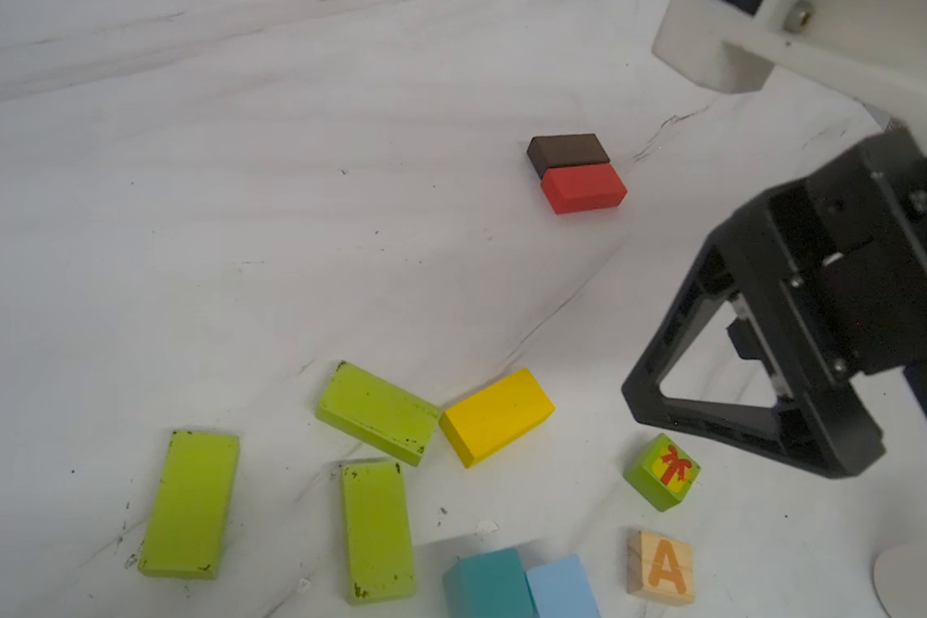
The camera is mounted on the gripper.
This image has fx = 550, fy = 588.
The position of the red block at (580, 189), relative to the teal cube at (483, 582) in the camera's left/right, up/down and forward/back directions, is 84 mm right, 220 mm up and 165 mm forward.
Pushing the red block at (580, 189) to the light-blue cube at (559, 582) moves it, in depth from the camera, closer
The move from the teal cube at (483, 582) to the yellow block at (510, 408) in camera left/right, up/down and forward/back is 20 mm right, 71 mm up and 63 mm forward.
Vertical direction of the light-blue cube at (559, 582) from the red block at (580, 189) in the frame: down
